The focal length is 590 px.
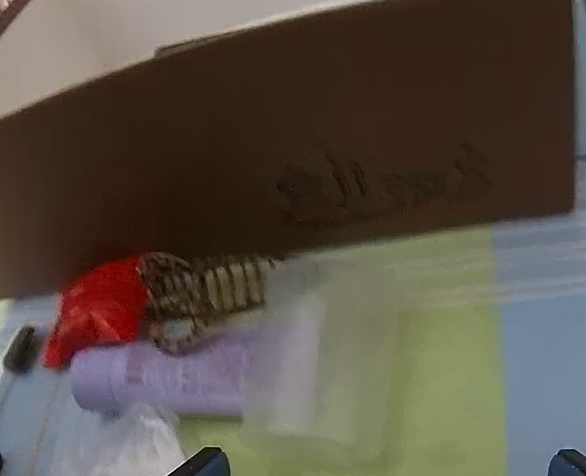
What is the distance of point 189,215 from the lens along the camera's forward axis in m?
0.275

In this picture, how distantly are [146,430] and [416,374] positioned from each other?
0.122m

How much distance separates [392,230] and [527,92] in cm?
9.3

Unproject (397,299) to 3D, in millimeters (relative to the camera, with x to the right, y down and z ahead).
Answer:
(45, 26, 254)

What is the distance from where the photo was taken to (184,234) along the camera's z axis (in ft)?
0.940

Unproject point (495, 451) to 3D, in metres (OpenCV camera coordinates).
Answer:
(0.072, 0.077, 0.197)

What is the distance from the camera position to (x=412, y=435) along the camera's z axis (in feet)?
0.698

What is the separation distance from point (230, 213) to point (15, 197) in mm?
110

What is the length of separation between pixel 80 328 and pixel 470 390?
18.7cm

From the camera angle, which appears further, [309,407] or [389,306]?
[389,306]

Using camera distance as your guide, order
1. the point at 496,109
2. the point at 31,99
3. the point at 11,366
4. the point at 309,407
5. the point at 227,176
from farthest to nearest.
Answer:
1. the point at 31,99
2. the point at 11,366
3. the point at 227,176
4. the point at 309,407
5. the point at 496,109

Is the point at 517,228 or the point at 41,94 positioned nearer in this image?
the point at 517,228

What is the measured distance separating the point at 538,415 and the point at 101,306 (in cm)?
20.2

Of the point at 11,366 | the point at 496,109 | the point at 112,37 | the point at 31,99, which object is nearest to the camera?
the point at 496,109

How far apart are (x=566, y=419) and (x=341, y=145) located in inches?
5.35

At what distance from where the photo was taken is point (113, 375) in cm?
25.7

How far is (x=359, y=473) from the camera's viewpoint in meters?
0.211

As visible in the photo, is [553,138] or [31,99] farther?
[31,99]

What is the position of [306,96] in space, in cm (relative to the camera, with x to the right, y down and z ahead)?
(0.4, -5.2, 21.7)

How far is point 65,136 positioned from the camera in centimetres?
24.1

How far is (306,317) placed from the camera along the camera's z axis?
0.261m

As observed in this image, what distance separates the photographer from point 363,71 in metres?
0.206

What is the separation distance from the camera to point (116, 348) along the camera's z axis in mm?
264
